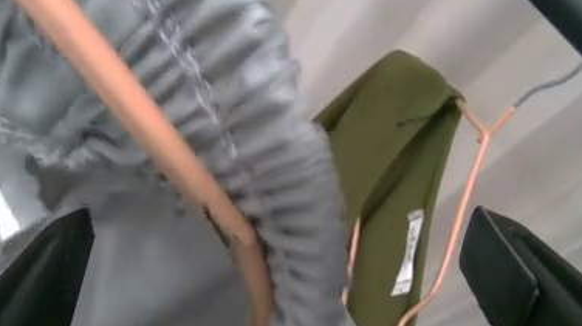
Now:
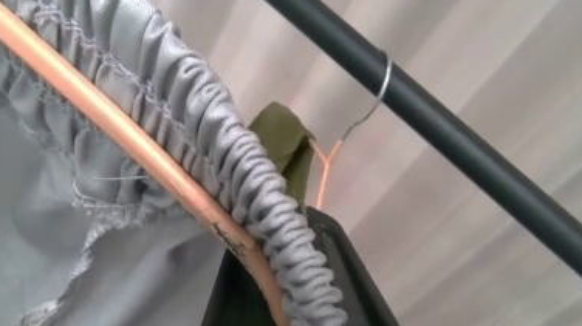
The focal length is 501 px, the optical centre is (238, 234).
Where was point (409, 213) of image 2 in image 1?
[510, 189]
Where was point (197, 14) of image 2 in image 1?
out of view
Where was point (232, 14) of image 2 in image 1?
out of view
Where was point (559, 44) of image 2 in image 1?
out of view
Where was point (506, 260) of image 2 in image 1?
out of view
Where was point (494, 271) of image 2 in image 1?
out of view
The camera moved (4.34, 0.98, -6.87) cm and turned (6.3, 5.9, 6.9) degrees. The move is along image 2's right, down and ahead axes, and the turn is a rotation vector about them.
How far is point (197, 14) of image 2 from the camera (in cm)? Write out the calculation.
In image 1: out of view, so can't triangulate
Depth by eye: about 115.0 cm
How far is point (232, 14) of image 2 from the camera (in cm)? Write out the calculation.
In image 1: out of view, so can't triangulate
Depth by eye: about 109.8 cm
